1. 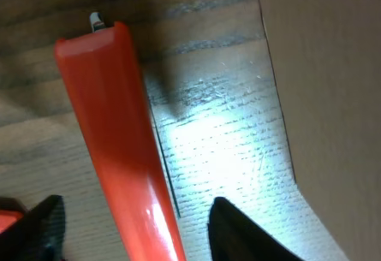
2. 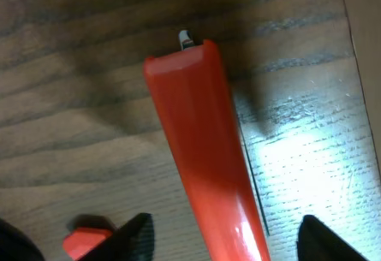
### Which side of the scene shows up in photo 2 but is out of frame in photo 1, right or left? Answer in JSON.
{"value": "left"}

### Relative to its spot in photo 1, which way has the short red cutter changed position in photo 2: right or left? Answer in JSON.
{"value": "right"}

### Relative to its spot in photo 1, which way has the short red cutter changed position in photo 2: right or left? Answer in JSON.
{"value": "right"}

